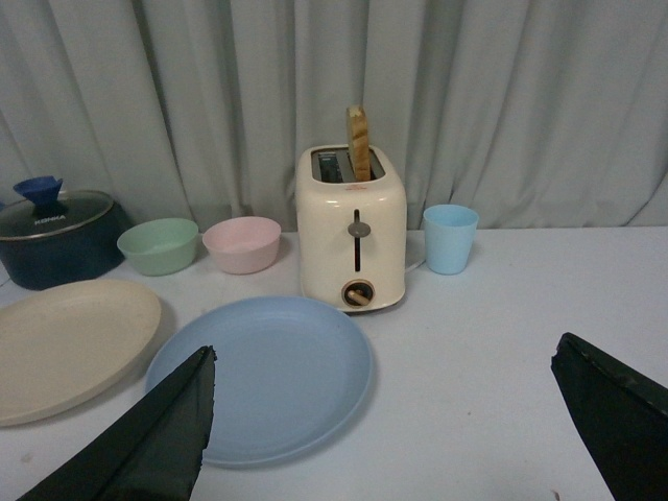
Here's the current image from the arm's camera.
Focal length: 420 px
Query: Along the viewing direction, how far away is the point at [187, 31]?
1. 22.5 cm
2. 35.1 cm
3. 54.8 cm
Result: 3
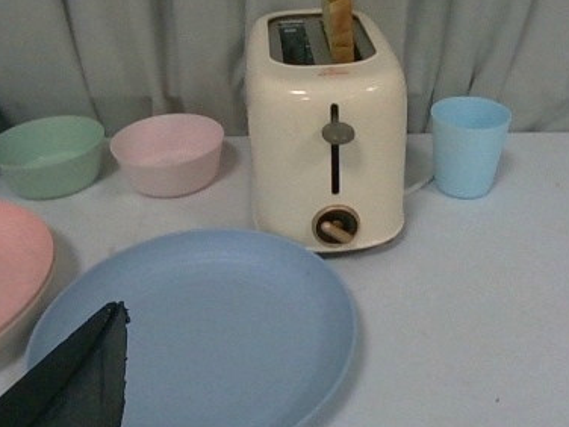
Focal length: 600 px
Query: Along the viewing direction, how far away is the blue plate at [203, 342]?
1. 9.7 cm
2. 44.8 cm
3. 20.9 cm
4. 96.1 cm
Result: 2
